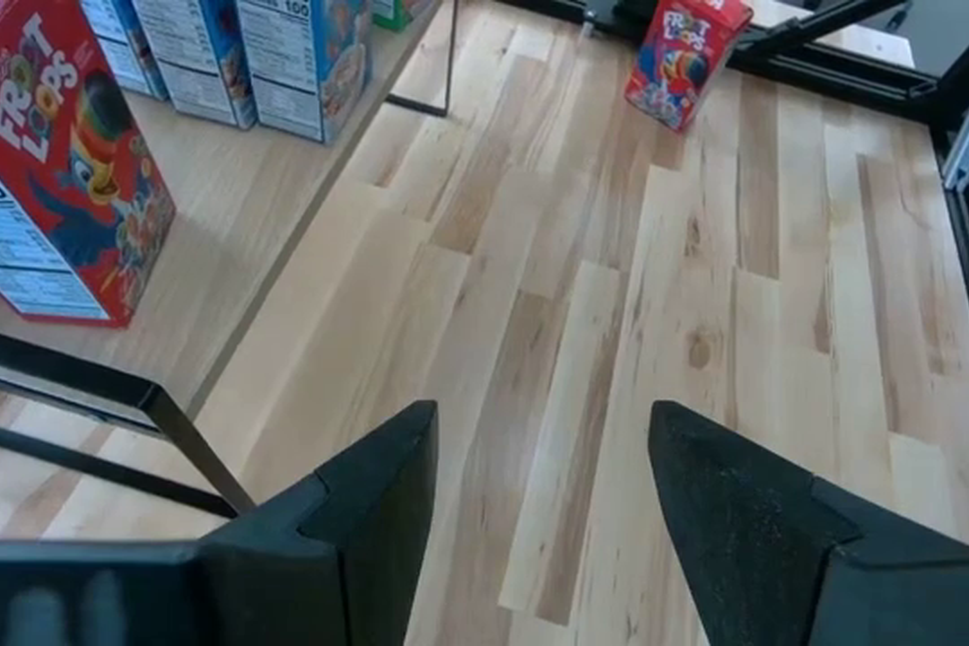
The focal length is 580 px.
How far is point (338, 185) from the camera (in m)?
0.505
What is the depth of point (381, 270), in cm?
46.5
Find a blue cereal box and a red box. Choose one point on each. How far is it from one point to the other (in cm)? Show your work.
Blue cereal box: pixel (218, 101), depth ≈ 30.3 cm
Red box: pixel (677, 47), depth ≈ 54.7 cm
Offset in the image plane ≈ 34.9 cm
Depth offset = 54.7 − 30.3 = 24.4 cm
Straight-line distance = √(offset in the image plane² + depth offset²) = √(34.9² + 24.4²) = 42.6 cm
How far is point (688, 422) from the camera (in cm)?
9.4
